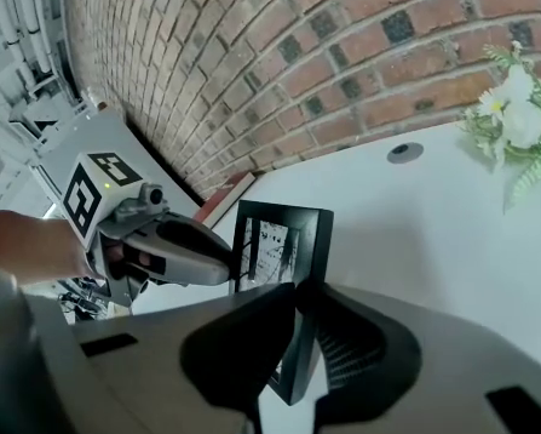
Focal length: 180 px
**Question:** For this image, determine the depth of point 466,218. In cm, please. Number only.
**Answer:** 11.0

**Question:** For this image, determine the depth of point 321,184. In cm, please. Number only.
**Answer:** 32.1

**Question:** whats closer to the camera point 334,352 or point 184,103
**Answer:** point 334,352

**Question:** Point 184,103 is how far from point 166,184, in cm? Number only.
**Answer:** 58.7

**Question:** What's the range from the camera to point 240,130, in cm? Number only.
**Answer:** 50.4

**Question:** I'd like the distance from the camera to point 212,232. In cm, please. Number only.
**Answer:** 22.5

